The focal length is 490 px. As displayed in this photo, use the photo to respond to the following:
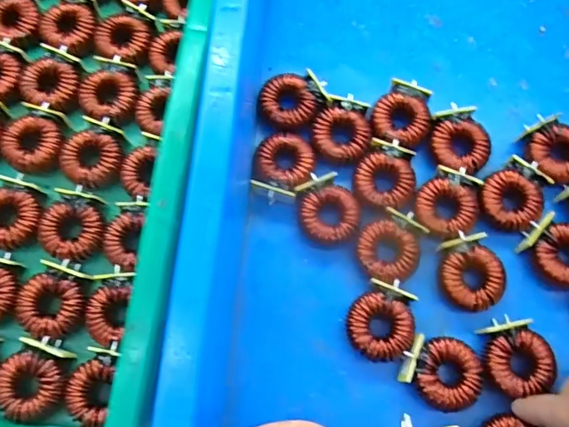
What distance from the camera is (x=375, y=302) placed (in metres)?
0.27

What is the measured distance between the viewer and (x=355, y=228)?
0.927 ft

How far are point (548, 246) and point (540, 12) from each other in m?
0.17

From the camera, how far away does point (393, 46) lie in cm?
33.1

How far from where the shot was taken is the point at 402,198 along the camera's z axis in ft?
0.93

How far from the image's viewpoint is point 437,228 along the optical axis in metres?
0.28

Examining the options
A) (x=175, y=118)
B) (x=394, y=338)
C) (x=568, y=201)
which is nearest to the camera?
(x=175, y=118)

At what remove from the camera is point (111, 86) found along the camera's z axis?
1.009 ft

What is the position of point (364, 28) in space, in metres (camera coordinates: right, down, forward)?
(0.054, -0.125, 0.335)

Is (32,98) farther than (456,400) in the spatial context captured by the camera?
Yes

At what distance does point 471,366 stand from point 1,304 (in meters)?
0.25

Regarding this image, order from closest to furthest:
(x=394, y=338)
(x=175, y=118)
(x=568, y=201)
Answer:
(x=175, y=118)
(x=394, y=338)
(x=568, y=201)

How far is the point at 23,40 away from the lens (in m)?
0.32

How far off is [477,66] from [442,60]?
0.076ft

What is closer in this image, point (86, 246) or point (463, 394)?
point (463, 394)

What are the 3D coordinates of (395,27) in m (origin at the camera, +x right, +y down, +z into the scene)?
(0.076, -0.126, 0.335)

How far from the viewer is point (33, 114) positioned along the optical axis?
0.30 metres

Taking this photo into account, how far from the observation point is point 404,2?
0.34m

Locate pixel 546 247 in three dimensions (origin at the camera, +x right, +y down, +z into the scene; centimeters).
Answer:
(14.6, 1.9, 27.4)

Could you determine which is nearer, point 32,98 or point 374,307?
point 374,307

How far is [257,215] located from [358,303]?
7.7 cm

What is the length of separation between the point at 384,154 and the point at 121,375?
0.599ft

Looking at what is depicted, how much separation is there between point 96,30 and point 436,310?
0.28m
